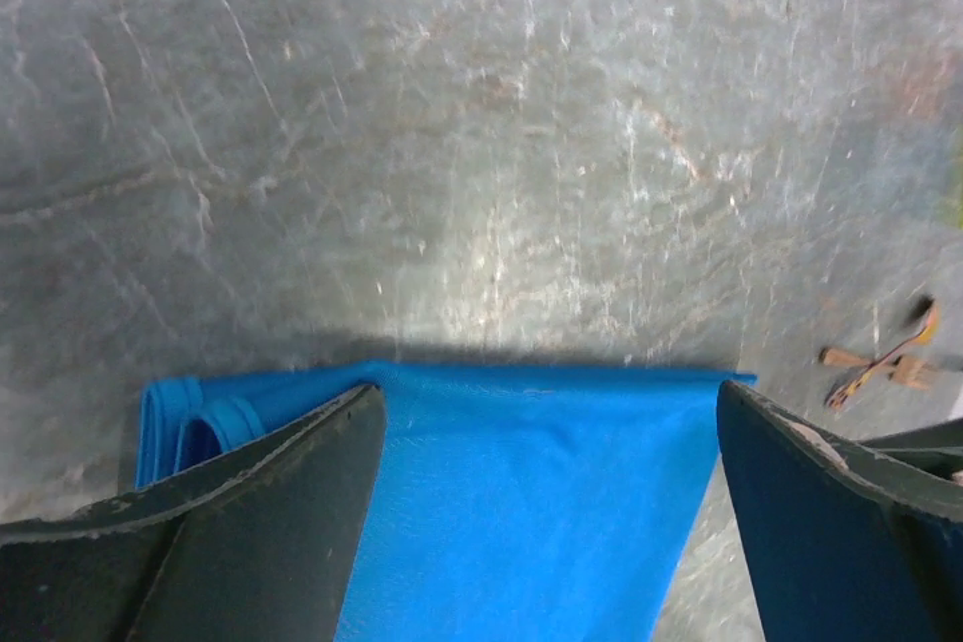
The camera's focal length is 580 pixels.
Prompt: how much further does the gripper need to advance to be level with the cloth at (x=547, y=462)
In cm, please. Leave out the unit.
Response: 1.5

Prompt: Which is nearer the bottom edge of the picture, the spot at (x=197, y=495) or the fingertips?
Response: the spot at (x=197, y=495)

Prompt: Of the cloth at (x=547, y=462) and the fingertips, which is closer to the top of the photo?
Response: the fingertips

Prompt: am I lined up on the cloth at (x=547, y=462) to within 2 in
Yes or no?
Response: no

